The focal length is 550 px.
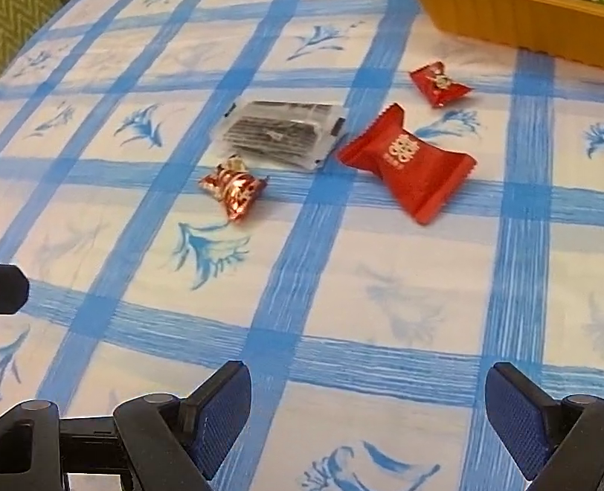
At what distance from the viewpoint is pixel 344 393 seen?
0.828ft

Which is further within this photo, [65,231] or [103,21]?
[103,21]

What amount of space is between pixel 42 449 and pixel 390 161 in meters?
0.260

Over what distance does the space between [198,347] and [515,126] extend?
0.769 feet

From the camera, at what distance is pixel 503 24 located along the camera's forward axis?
364 millimetres

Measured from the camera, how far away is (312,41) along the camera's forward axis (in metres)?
0.451

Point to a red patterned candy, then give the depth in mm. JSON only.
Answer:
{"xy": [233, 188], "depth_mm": 337}

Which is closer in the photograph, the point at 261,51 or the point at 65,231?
the point at 65,231

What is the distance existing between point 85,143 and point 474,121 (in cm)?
31.3

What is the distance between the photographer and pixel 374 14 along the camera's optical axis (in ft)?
1.496

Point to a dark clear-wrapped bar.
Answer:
[283, 132]

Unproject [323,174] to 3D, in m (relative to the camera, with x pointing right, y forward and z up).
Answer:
(0.013, 0.347, 0.044)

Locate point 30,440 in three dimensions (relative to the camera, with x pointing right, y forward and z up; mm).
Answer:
(-46, 81, -32)

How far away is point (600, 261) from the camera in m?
0.257

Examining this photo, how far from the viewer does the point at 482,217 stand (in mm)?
294

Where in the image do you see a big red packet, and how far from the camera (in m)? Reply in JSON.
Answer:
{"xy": [409, 161], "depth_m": 0.301}

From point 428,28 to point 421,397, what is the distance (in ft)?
1.021

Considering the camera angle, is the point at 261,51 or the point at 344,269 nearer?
the point at 344,269

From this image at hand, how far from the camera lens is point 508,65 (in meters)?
0.372

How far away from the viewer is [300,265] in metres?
0.305

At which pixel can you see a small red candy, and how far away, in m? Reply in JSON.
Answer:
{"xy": [439, 82], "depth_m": 0.350}

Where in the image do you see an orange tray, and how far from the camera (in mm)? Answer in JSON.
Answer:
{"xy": [564, 30], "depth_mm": 333}
